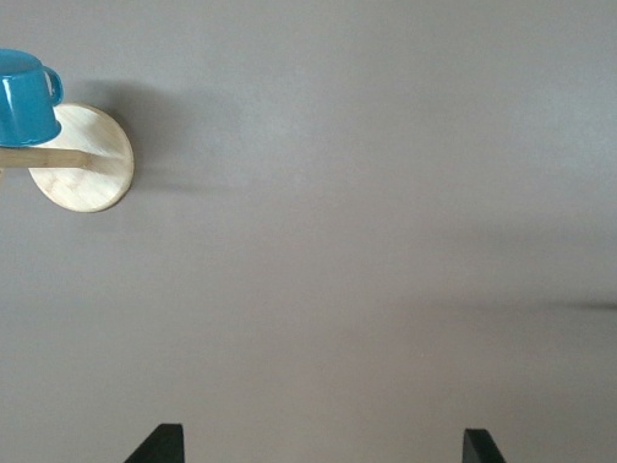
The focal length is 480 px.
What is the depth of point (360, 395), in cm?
65.4
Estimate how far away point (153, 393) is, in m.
0.66
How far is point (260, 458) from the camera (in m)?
0.68
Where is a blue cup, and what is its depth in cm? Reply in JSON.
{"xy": [14, 92], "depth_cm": 42.8}
